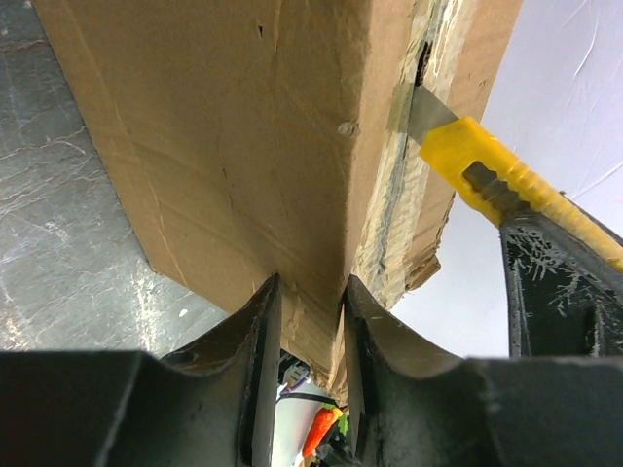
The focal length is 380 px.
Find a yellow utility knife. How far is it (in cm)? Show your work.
Location: (492, 180)
Endpoints: (486, 217), (528, 168)
Size in pixels = √((528 - 486)² + (217 - 168)²) = 65 px
Real size ≈ 2.0 cm
Distance = focal length · real size / size in pixels = 380 · 2.0 / 65 = 11.7 cm
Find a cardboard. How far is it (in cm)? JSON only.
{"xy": [240, 119], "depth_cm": 10.1}
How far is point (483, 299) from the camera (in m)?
0.71
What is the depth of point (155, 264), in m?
0.22
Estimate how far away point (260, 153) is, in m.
0.10
